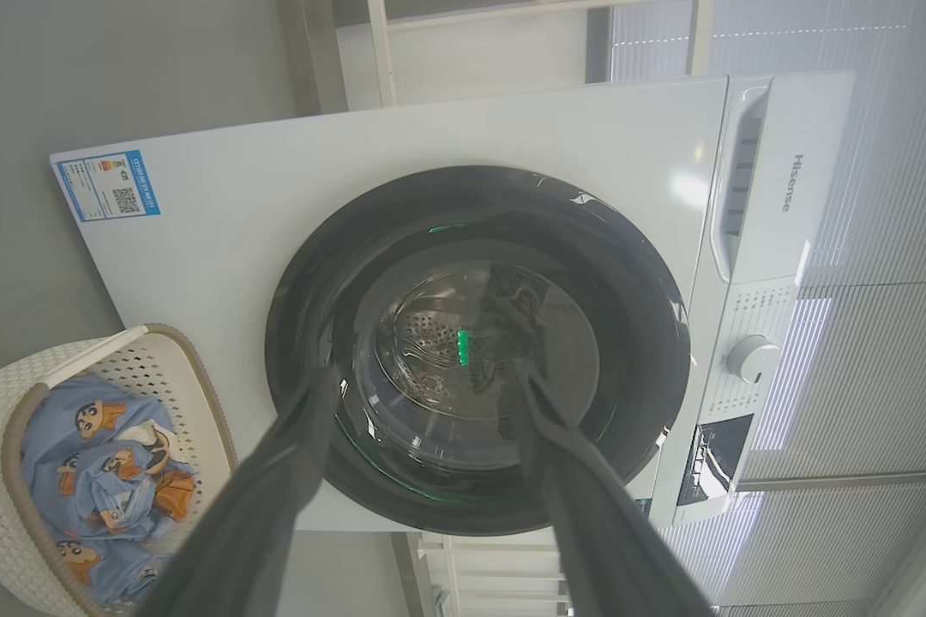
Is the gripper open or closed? The gripper is open, with a gap between its two fingers.
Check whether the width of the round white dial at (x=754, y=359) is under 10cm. yes
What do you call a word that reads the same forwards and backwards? A word that reads the same in both directions is called a palindrome.
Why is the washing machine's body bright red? The washing machine's body is actually white, not red.
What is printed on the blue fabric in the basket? Cartoon characters
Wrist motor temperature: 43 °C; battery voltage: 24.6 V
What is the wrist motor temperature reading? The wrist motor temperature is 43 °C.
